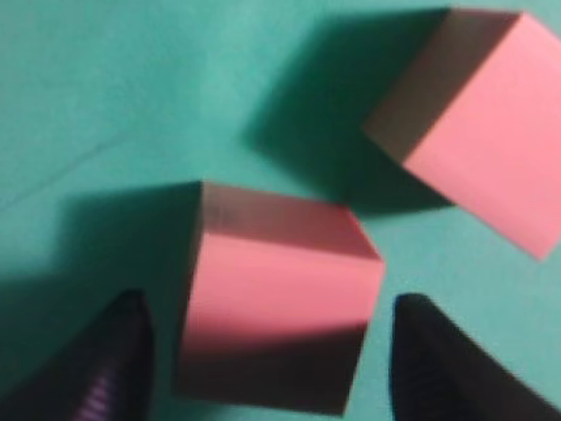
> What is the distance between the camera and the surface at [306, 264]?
approx. 4.1 inches
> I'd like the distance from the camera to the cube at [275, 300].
approx. 4.1 inches
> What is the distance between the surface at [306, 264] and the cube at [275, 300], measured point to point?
approx. 0.3 inches
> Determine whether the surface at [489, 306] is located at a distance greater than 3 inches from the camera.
yep
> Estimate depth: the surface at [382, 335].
approx. 5.8 inches
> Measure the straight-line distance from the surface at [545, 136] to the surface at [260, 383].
approx. 2.4 inches
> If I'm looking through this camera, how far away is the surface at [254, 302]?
approx. 4.1 inches
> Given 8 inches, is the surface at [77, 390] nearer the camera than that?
yep
